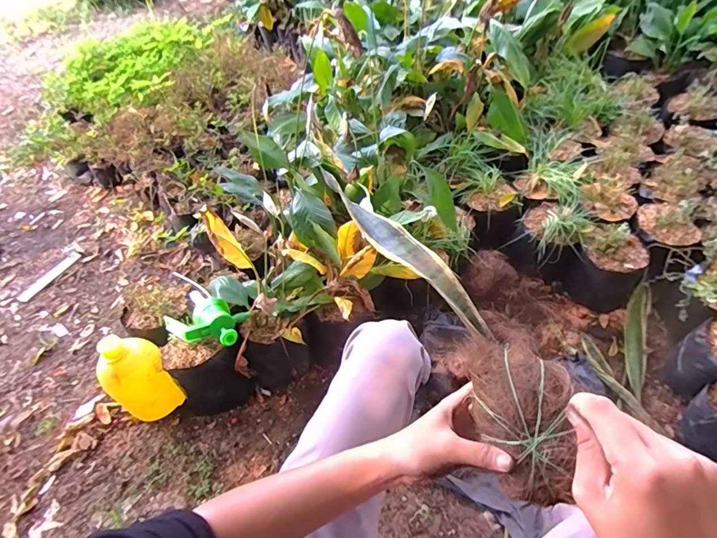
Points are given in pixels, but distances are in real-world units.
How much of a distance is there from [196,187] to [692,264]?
137.3 centimetres

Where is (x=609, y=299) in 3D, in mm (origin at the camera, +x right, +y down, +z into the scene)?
(626, 76, 1003)

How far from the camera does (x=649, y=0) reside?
137.9 centimetres

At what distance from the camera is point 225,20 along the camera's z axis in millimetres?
2177

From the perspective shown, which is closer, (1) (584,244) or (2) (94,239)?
(1) (584,244)

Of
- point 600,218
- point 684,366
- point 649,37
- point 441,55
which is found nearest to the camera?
point 684,366

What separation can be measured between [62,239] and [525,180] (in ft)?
5.28

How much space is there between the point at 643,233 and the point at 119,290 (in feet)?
4.81

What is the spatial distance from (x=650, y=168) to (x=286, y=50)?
5.185 feet

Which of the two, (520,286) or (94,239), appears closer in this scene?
(520,286)

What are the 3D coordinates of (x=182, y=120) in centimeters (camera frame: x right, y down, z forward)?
(-62.2, -52.4, 142.3)

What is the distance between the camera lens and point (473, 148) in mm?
1139

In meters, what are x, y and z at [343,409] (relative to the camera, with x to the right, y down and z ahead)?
(-0.019, 0.173, 0.497)

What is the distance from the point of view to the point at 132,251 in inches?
53.11

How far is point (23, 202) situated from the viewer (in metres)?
1.69

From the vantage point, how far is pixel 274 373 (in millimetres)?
922

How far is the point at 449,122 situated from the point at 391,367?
1.04m

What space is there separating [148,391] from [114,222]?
864 mm

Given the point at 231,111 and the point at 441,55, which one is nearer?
the point at 441,55

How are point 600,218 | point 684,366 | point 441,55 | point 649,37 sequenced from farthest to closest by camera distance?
point 649,37 > point 441,55 > point 600,218 > point 684,366

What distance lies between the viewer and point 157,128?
4.936 feet

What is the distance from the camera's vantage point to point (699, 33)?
4.294 feet

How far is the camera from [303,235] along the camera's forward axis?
92.5 cm
